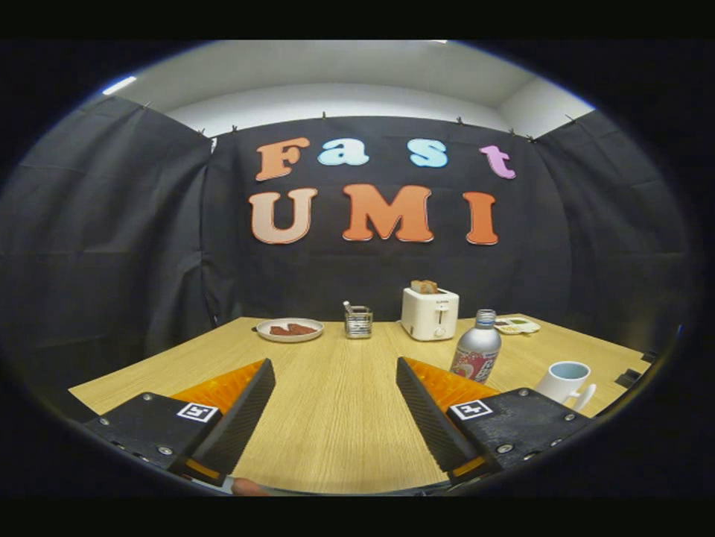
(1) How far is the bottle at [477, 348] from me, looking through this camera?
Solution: ~0.278 m.
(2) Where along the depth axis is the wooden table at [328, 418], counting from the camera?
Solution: ~0.288 m.
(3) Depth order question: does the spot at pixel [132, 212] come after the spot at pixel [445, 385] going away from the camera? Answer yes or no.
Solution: Yes.
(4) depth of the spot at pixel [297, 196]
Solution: ~0.840 m.
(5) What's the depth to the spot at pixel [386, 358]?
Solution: ~0.501 m.
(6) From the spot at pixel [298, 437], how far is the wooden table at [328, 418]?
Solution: ~0.064 m.
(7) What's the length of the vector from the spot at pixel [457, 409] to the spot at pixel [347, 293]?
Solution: ~0.776 m.
